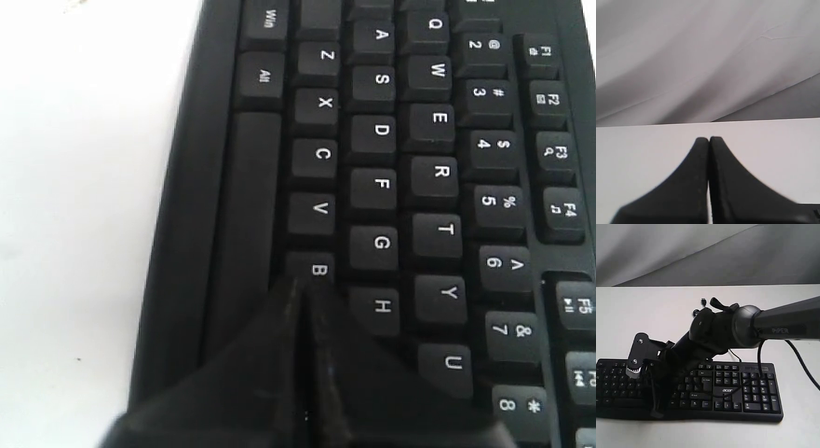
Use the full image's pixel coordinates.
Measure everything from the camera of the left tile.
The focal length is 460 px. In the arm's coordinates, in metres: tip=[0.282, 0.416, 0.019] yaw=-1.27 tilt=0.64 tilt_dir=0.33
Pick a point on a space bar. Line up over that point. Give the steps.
Space bar: pixel (245, 223)
Going straight down, the gripper lands at: (302, 334)
Error right in the image ≈ -0.018 m
Error up in the image ≈ 0.033 m
Image right, in the arm's axes = (cos(yaw), sin(yaw)) = (cos(-1.27), sin(-1.27)) = (0.296, -0.955)
Image up, in the arm's axes = (-sin(yaw), cos(yaw)) = (0.955, 0.296)
Move = error right × image right + error up × image up = -0.018 × (0.296, -0.955) + 0.033 × (0.955, 0.296) = (0.026, 0.027) m
Target = tip + move = (0.282, 0.416) + (0.026, 0.027) = (0.308, 0.443) m
Distance to move = √(0.026² + 0.027²) = 0.037 m
Lined up already (within 0.02 m)? 0.037 ≥ 0.02, so no
